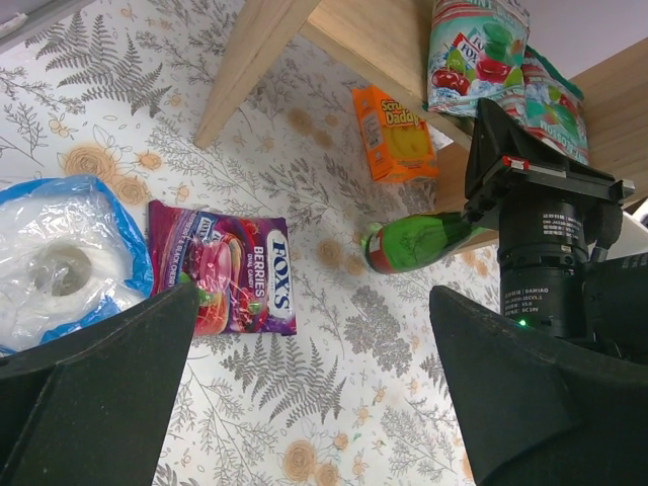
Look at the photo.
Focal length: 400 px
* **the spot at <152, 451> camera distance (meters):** 0.112
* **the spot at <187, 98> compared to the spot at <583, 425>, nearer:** spot at <583, 425>
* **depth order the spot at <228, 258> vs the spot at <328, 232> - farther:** spot at <328, 232>
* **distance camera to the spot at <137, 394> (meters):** 0.101
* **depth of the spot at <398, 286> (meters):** 0.559
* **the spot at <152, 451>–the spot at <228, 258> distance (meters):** 0.289
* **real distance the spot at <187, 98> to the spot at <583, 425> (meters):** 0.469
